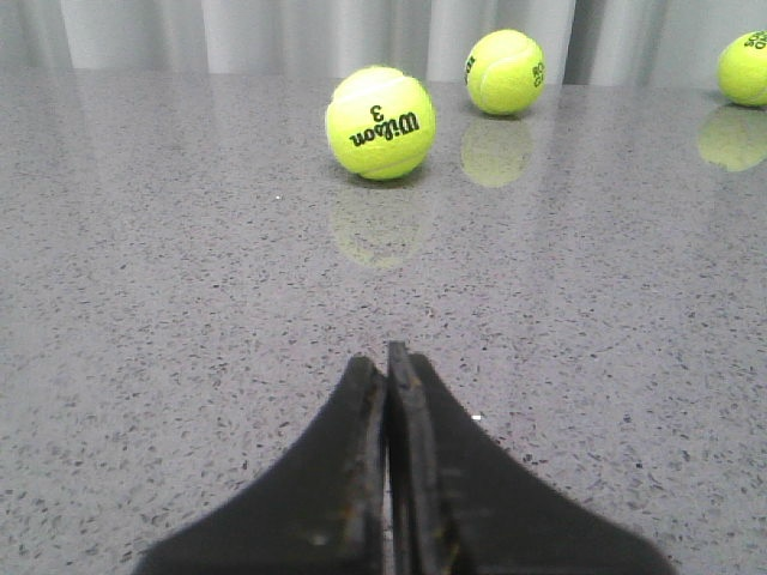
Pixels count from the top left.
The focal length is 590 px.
Input: width of the tennis ball located at (379, 116)? Round it. Write numbers in words.
Output: six centimetres
Input: How far away does the tennis ball located at (379, 116) sit from the point where this was shot? Round it. Write numbers in words.
Output: thirty-three centimetres
